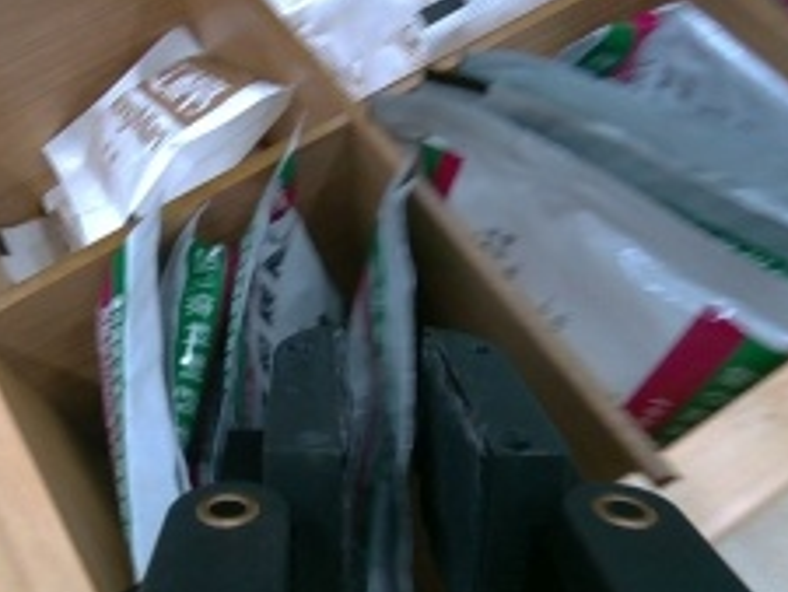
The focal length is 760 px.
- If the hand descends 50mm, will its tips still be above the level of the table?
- Yes.
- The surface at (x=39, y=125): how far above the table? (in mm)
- It's 35mm up.
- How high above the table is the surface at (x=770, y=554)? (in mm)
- Its height is 0mm.
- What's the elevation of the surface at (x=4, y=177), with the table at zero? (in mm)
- Its height is 26mm.
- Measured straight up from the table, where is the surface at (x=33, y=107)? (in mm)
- It's 41mm up.
